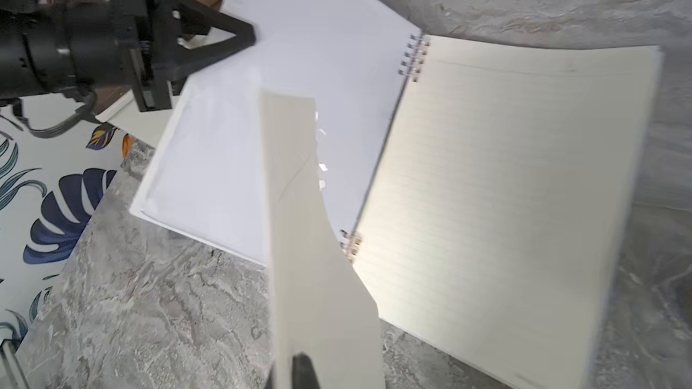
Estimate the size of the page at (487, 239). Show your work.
Actual span ≈ 26.9 cm
Edges: (458, 358), (534, 49)
Span in the image = √((534 − 458)² + (358 − 49)²) = 318 px
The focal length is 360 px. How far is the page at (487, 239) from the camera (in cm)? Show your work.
Depth = focal length × actual span ÷ span in the image = 360 × 26.9 ÷ 318 = 30.5 cm
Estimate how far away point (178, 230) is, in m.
0.27
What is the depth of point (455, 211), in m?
0.31
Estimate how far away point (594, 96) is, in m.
0.29
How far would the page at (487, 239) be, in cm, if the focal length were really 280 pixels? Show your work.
Depth = focal length × actual span ÷ span in the image = 280 × 26.9 ÷ 318 = 23.7 cm
